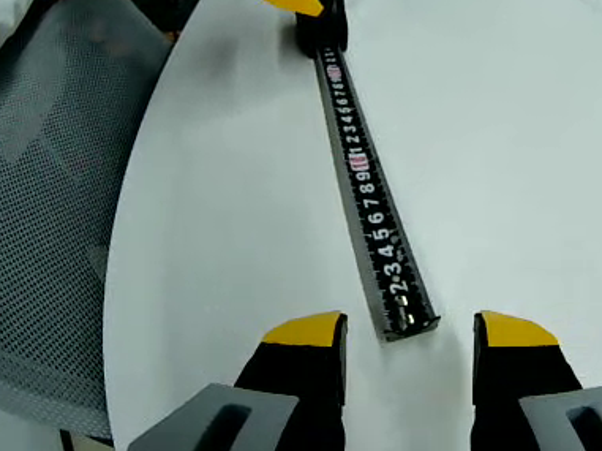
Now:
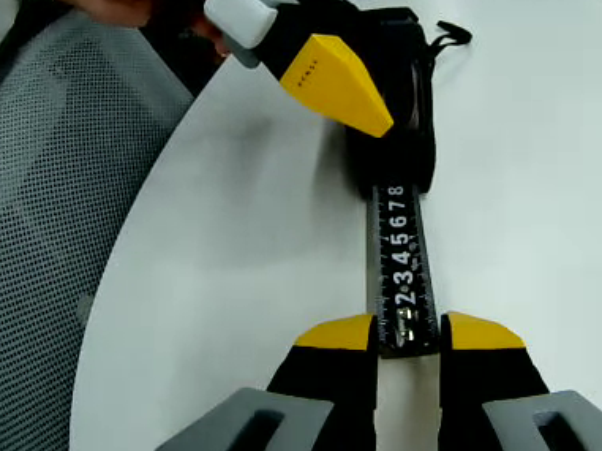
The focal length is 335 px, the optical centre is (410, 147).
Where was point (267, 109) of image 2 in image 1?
[231, 32]
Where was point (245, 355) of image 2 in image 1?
[252, 137]
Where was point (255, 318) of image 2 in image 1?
[256, 121]
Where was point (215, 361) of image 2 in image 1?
[233, 148]
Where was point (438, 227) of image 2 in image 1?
[357, 60]
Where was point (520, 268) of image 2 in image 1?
[408, 69]
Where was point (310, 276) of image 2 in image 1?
[286, 94]
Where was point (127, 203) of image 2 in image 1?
[134, 119]
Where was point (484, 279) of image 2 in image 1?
[387, 76]
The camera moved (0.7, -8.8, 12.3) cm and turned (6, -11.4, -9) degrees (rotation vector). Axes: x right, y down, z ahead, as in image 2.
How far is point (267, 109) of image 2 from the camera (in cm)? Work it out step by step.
Same point in image 1: (231, 32)
Lens distortion: too large to triangulate
Depth by eye ~ 26.3 cm
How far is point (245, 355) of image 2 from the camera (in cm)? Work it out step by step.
Same point in image 1: (252, 137)
Lens distortion: too large to triangulate
Depth by eye ~ 11.4 cm
